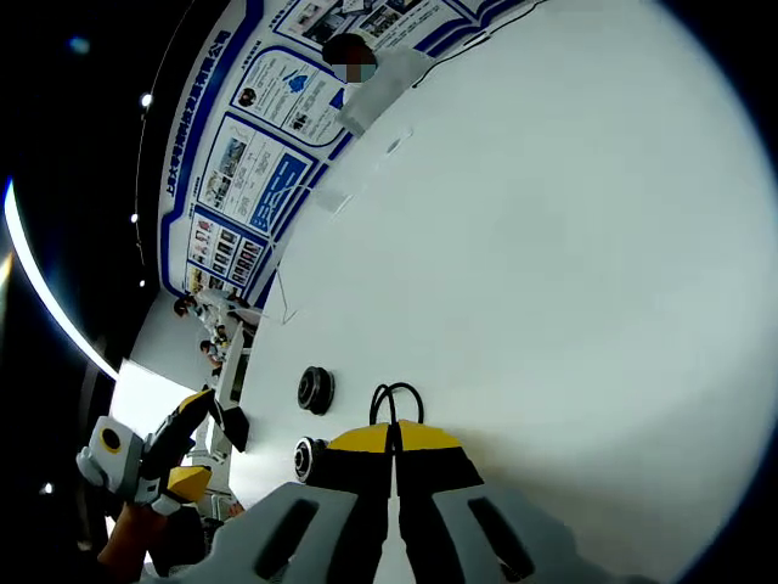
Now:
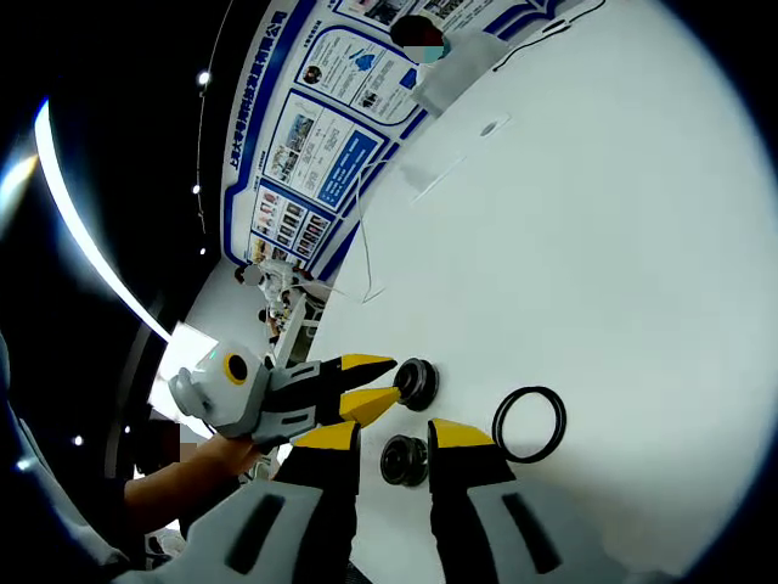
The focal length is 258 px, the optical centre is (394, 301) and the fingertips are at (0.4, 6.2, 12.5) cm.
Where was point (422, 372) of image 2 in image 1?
[316, 377]
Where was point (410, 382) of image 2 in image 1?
[307, 388]
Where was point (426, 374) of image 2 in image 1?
[320, 379]
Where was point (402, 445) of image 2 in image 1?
[305, 446]
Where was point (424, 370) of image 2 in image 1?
[319, 376]
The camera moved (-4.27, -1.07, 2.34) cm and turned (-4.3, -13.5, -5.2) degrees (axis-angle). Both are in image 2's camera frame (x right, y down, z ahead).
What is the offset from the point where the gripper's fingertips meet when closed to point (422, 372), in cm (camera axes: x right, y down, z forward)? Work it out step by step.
Match in image 1: (316, 377)
Lens distortion: too large to triangulate
Estimated depth ≈ 19.8 cm
Right of the camera ≈ 2.2 cm
Down from the camera ≈ 5.6 cm
From the fingertips = (right, down, depth) − fingertips = (2.2, 5.6, 19.8) − (0.4, 6.2, 12.5) = (1.8, -0.6, 7.3) cm
Is that point where the fingertips would close? no
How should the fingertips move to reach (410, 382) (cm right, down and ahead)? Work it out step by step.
Match in image 1: (307, 388)
Lens distortion: too large to triangulate
Estimated depth ≈ 20.0 cm
Right of the camera ≈ 1.3 cm
Down from the camera ≈ 6.5 cm
From the fingertips = (right, down, depth) − fingertips = (1.3, 6.5, 20.0) − (0.4, 6.2, 12.5) = (0.9, 0.3, 7.5) cm
Is that point where the fingertips would close? no
